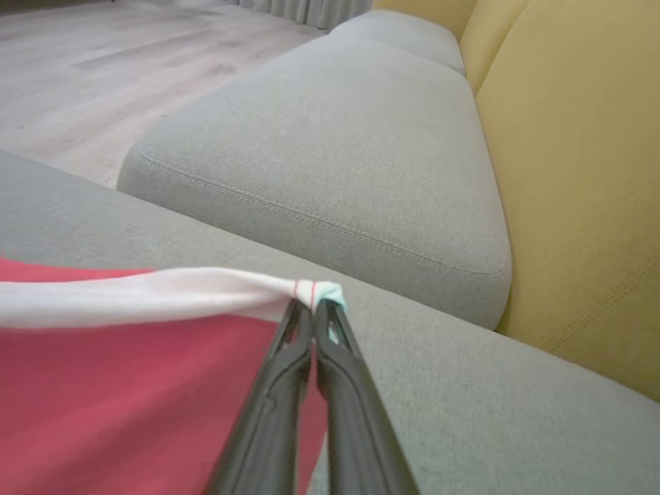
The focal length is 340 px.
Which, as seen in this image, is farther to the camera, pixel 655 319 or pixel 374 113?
pixel 374 113

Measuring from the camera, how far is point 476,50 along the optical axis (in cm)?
142.6

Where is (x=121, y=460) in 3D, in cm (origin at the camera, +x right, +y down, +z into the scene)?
(-9.5, 9.7, 14.0)

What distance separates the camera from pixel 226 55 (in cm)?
199.0

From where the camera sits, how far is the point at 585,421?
0.807 feet

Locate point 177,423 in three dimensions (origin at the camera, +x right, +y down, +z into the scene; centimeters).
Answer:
(-7.6, 8.7, 15.7)

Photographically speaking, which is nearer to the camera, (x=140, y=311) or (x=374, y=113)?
(x=140, y=311)

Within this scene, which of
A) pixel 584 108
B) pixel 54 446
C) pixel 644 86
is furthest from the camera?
pixel 584 108

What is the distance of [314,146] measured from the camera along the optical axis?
49.8 centimetres

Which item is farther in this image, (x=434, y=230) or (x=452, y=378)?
(x=434, y=230)

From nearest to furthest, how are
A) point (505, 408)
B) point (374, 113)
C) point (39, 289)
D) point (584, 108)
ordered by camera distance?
point (39, 289) < point (505, 408) < point (584, 108) < point (374, 113)

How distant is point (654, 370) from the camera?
1.142 feet

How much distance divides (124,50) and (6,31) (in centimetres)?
56.6

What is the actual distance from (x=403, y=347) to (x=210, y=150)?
35.5 centimetres

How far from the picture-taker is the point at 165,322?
7.25 inches

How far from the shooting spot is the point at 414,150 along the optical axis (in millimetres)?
573

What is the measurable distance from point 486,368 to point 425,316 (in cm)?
6.0

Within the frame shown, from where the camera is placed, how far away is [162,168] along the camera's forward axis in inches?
17.09

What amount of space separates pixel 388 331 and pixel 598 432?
0.17 meters

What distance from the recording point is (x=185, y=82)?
5.095 ft

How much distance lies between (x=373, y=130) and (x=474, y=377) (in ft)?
1.46

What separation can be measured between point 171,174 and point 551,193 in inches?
20.25

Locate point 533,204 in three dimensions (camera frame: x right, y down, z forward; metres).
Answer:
(0.302, -0.063, 0.527)
